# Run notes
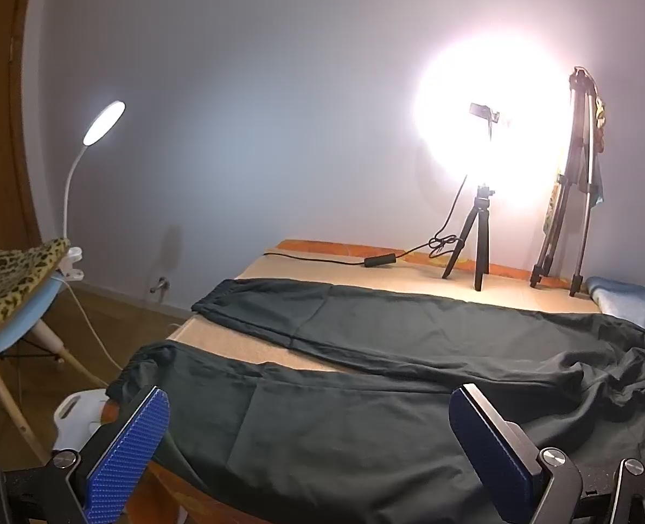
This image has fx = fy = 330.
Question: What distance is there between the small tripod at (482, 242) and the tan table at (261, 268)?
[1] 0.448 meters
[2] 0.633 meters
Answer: [1] 0.448 meters

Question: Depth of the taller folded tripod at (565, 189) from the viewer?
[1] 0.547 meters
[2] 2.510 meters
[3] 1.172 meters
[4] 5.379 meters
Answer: [1] 0.547 meters

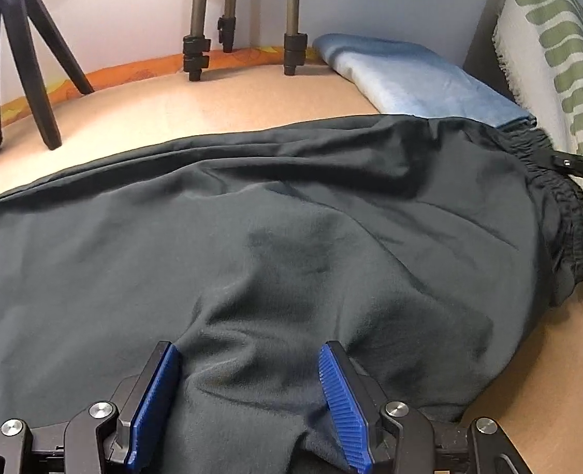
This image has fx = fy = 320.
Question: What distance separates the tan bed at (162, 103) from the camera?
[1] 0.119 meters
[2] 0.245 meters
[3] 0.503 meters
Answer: [2] 0.245 meters

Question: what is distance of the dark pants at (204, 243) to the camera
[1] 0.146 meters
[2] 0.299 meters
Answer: [1] 0.146 meters

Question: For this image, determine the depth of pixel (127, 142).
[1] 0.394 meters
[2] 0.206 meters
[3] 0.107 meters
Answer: [2] 0.206 meters

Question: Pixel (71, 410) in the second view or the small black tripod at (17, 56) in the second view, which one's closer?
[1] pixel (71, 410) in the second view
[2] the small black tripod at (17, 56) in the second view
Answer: [1] pixel (71, 410) in the second view

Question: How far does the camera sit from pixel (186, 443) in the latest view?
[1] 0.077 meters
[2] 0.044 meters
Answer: [1] 0.077 meters

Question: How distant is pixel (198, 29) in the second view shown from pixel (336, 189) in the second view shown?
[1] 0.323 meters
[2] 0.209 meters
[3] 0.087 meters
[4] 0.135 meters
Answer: [2] 0.209 meters

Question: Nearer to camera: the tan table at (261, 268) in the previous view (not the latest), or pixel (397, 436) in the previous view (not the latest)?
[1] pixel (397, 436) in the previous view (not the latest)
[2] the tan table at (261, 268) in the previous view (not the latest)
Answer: [1] pixel (397, 436) in the previous view (not the latest)

